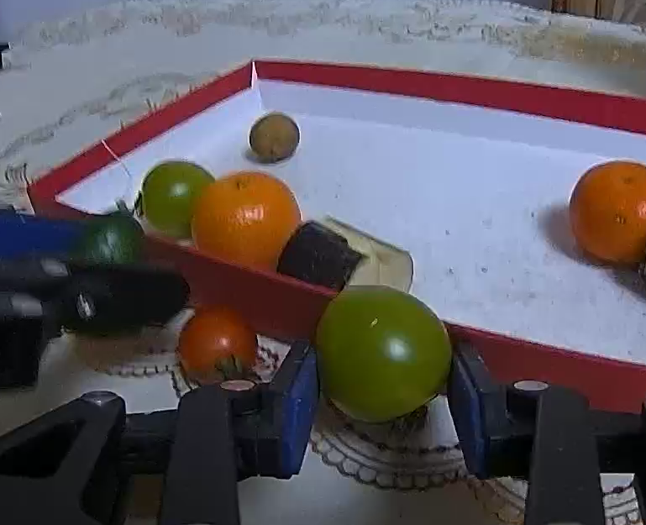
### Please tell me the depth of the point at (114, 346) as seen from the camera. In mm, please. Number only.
208

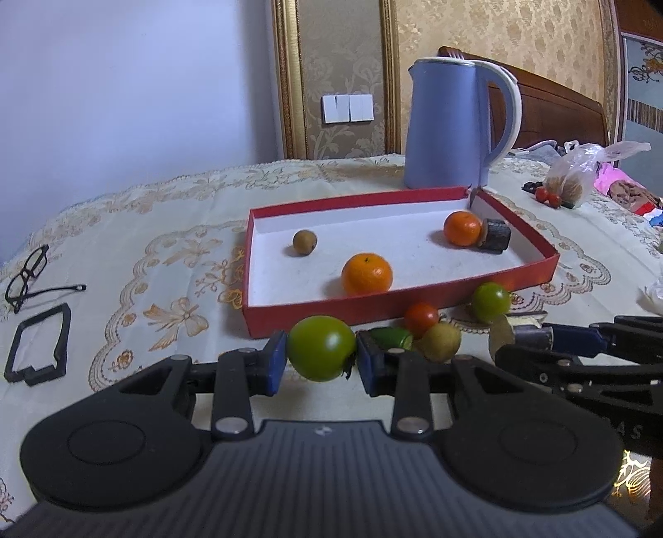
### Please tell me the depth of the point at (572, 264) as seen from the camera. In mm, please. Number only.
276

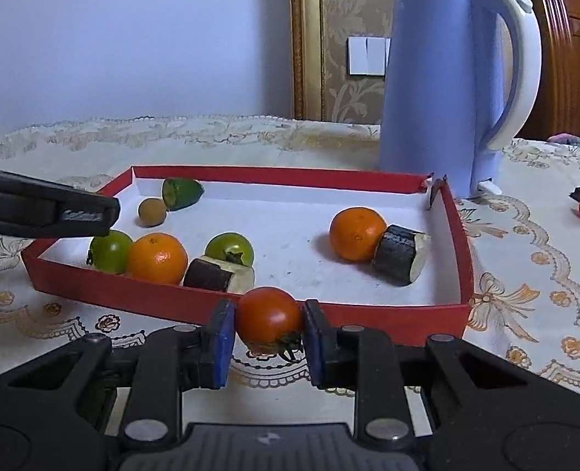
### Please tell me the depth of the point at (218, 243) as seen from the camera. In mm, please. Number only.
264

